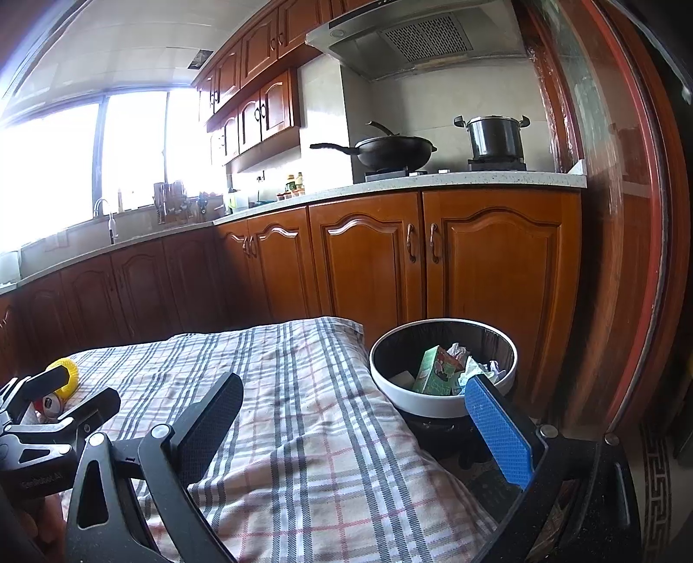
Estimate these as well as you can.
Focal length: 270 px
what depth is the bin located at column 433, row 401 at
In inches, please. 9.7 inches.
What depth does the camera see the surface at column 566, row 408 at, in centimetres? 55.7 centimetres.
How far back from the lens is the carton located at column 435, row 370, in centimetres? 34.3 centimetres.
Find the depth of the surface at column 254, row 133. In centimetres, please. 140.5 centimetres.
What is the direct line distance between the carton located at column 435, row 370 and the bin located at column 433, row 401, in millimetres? 102 millimetres.
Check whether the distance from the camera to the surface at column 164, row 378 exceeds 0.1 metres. Yes.
